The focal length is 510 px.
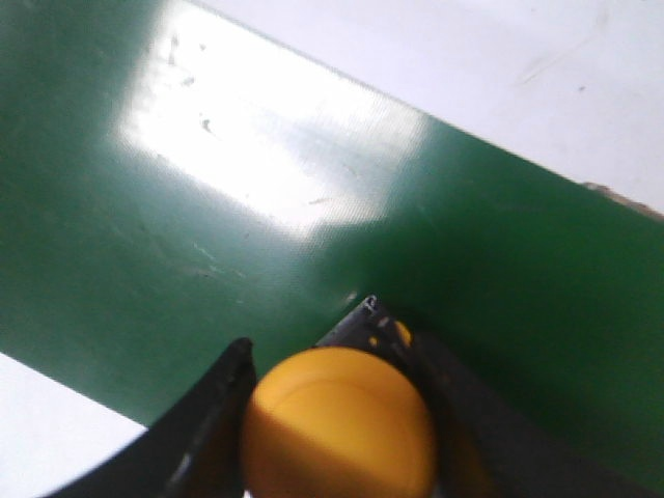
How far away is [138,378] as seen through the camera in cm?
19.1

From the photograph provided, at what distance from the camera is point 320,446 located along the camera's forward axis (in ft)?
0.284

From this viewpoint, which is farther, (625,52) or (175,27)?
(625,52)

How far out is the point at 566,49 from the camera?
25.0cm

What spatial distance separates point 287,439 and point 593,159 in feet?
0.729

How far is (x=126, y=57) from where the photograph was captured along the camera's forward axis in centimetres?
19.0

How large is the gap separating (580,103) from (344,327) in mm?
196

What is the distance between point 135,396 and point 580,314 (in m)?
0.164

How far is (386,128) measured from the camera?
0.603 ft

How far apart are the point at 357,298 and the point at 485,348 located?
0.159 ft

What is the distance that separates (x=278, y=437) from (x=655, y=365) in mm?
153

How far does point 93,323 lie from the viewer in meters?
0.192

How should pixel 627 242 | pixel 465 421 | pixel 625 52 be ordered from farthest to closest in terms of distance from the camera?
pixel 625 52 > pixel 627 242 > pixel 465 421

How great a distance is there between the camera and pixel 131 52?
19.0 cm

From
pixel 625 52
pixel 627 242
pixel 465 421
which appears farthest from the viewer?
pixel 625 52

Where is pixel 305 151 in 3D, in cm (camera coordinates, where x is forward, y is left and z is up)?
(18.6, 0.8, 3.1)

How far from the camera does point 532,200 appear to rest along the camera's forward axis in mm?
180

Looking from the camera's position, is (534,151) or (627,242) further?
(534,151)

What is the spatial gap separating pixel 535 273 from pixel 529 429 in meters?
0.115

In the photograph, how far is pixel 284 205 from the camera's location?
0.187m

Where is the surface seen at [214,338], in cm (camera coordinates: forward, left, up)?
(18.9, 4.2, -3.8)

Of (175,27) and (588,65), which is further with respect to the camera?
(588,65)

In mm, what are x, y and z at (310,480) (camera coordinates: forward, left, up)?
(86, 3, -41)
